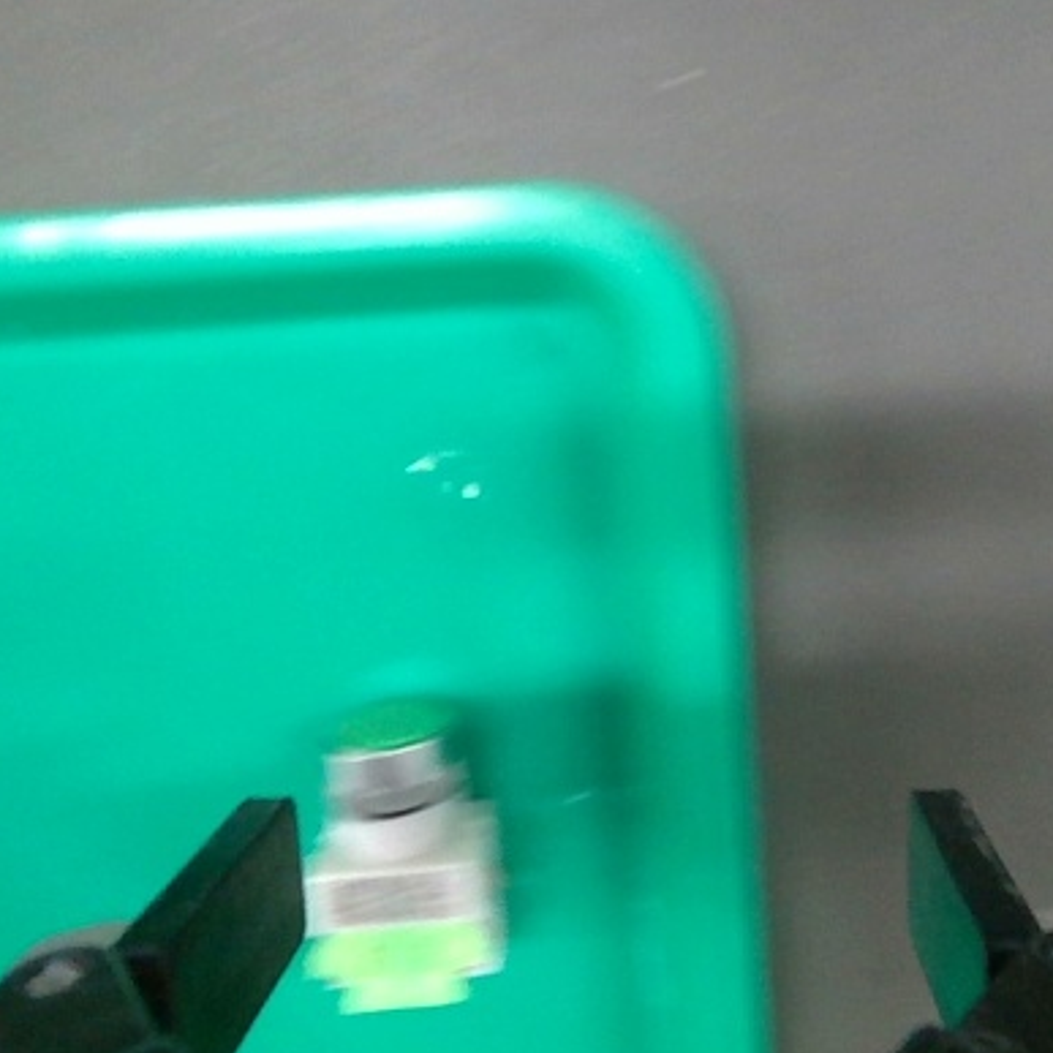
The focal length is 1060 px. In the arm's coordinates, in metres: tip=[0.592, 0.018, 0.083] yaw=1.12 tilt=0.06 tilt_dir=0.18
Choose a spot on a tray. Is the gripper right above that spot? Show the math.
Tray: pixel (202, 482)
Going straight down, the gripper lands at: (618, 675)
Error right in the image ≈ -0.094 m
Error up in the image ≈ 0.049 m
Image right, in the arm's axes = (cos(yaw), sin(yaw)) = (cos(1.12), sin(1.12)) = (0.436, 0.900)
Image up, in the arm's axes = (-sin(yaw), cos(yaw)) = (-0.900, 0.436)
Move = error right × image right + error up × image up = -0.094 × (0.436, 0.900) + 0.049 × (-0.900, 0.436) = (-0.085, -0.063) m
Target = tip + move = (0.592, 0.018) + (-0.085, -0.063) = (0.507, -0.045) m
Length of the move = √((-0.085)² + (-0.063)²) = 0.106 m
Lined up (within 0.02 m)? 0.106 ≥ 0.02, so no
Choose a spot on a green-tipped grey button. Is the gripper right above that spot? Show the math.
Green-tipped grey button: pixel (401, 850)
Going straight down, the gripper lands at: (618, 675)
Error right in the image ≈ -0.048 m
Error up in the image ≈ -0.029 m
Image right, in the arm's axes = (cos(yaw), sin(yaw)) = (cos(1.12), sin(1.12)) = (0.436, 0.900)
Image up, in the arm's axes = (-sin(yaw), cos(yaw)) = (-0.900, 0.436)
Move = error right × image right + error up × image up = -0.048 × (0.436, 0.900) + (-0.029) × (-0.900, 0.436) = (0.005, -0.056) m
Target = tip + move = (0.592, 0.018) + (0.005, -0.056) = (0.597, -0.038) m
Length of the move = √(0.005² + (-0.056)²) = 0.056 m
Lined up (within 0.02 m)? 0.056 ≥ 0.02, so no
